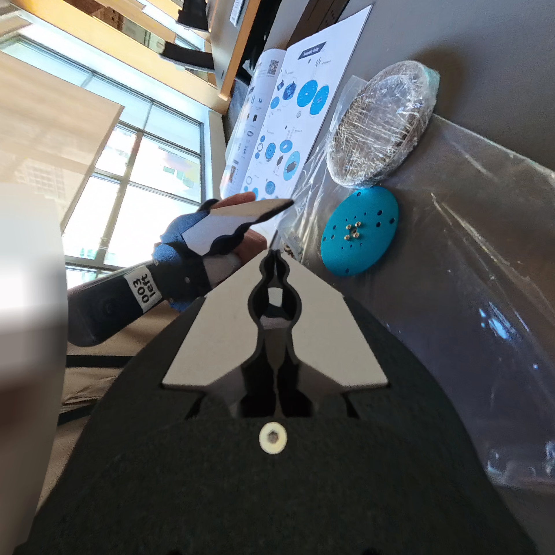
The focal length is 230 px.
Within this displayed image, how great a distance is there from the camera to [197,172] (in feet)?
11.100

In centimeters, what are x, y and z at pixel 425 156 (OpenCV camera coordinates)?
(10.4, -8.5, 16.4)

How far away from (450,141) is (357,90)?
0.132 meters

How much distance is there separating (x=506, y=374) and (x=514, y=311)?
0.100 feet

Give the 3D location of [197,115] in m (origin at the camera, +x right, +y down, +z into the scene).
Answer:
(-1.417, -2.888, 4.143)

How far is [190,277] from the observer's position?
210mm

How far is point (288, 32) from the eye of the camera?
41.7 cm

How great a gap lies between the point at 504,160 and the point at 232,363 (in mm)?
171

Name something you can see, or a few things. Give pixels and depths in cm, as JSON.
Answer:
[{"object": "printed instruction sheet", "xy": [324, 54], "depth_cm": 29.7}, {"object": "plastic-wrapped round disc", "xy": [381, 123], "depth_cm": 18.7}]

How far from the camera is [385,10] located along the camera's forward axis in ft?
0.716

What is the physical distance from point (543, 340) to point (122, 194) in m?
2.967

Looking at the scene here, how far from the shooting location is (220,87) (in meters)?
0.885

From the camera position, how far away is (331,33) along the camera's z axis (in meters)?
0.290

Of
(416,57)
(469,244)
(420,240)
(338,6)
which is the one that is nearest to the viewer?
(469,244)

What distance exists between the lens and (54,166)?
6.228ft

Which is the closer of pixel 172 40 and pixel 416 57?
pixel 416 57

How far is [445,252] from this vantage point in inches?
5.61

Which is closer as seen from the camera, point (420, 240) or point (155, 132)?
point (420, 240)
